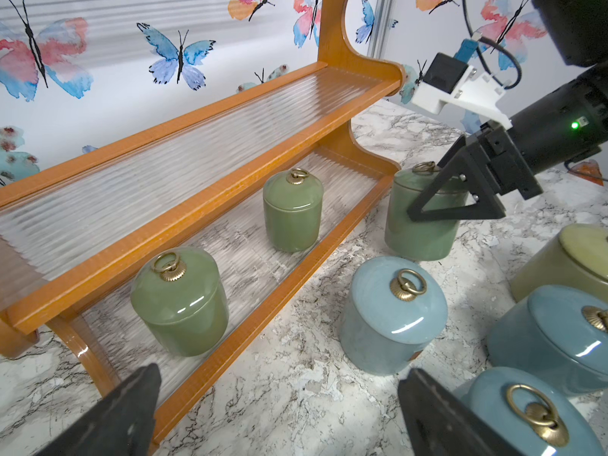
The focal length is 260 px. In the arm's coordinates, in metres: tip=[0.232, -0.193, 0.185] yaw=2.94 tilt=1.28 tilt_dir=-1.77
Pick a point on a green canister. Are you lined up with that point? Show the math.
Green canister: at (178, 292)
Where the gripper would land if lowered straight down: (276, 455)
Offset right in the image ≈ -0.080 m
Offset up in the image ≈ 0.085 m
Image right, in the arm's axes = (cos(yaw), sin(yaw)) = (cos(2.94), sin(2.94)) = (-0.980, 0.200)
Image up, in the arm's axes = (-sin(yaw), cos(yaw)) = (-0.200, -0.980)
Move = offset right · image right + offset up · image up = -0.080 · (-0.980, 0.200) + 0.085 · (-0.200, -0.980) = (0.061, -0.099) m
Goal = tip + move = (0.232, -0.193) + (0.061, -0.099) = (0.293, -0.292) m
Distance to move = √(0.061² + (-0.099)²) = 0.116 m
Lined up (within 0.02 m)? 0.116 ≥ 0.02, so no
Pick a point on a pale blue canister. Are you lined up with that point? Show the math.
Pale blue canister: at (517, 402)
Where the gripper would land if lowered straight down: (276, 455)
Offset right in the image ≈ 0.157 m
Offset up in the image ≈ 0.015 m
Image right, in the arm's axes = (cos(yaw), sin(yaw)) = (cos(2.94), sin(2.94)) = (-0.980, 0.200)
Image up, in the arm's axes = (-sin(yaw), cos(yaw)) = (-0.200, -0.980)
Move = offset right · image right + offset up · image up = 0.157 · (-0.980, 0.200) + 0.015 · (-0.200, -0.980) = (-0.157, 0.017) m
Goal = tip + move = (0.232, -0.193) + (-0.157, 0.017) = (0.075, -0.176) m
Distance to move = √((-0.157)² + 0.017²) = 0.158 m
Lined up (within 0.02 m)? 0.158 ≥ 0.02, so no
